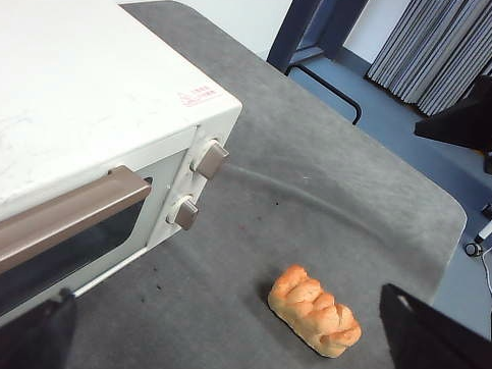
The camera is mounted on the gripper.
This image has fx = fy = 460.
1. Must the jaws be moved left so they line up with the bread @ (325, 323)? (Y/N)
N
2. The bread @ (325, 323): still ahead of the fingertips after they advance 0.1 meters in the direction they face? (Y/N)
Y
